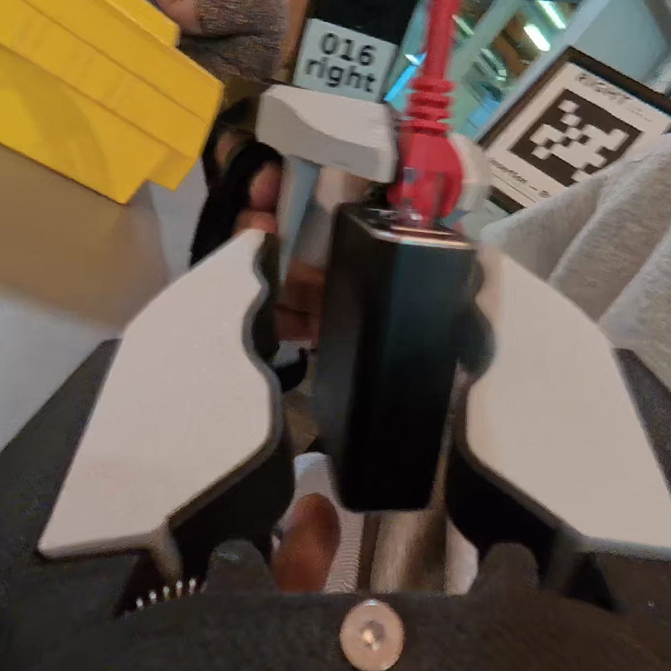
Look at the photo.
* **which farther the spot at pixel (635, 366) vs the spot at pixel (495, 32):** the spot at pixel (495, 32)
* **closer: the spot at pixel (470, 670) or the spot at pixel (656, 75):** the spot at pixel (470, 670)
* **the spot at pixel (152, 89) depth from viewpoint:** 30.1 cm
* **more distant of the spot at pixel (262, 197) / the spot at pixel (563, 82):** the spot at pixel (563, 82)
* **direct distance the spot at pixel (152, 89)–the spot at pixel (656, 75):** 353.2 cm
